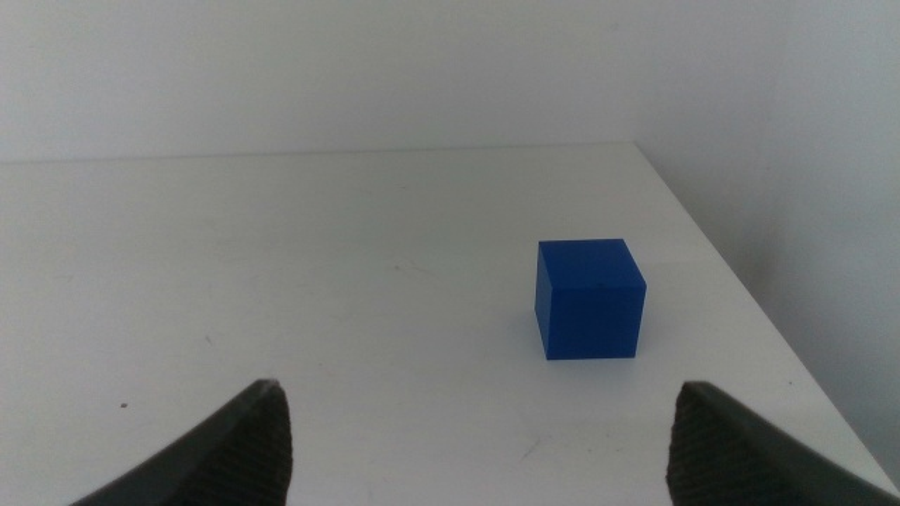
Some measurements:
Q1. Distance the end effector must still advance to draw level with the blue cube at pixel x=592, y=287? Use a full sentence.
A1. The blue cube at pixel x=592, y=287 lies ahead of the gripper tips, along the gripper axis, by 21.2 cm.

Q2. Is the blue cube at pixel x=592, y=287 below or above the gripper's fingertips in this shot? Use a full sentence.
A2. In the shot, the blue cube at pixel x=592, y=287 is above the gripper's fingertips.

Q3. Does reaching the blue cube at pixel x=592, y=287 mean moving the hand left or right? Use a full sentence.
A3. To line up with the blue cube at pixel x=592, y=287, the gripper must shift right.

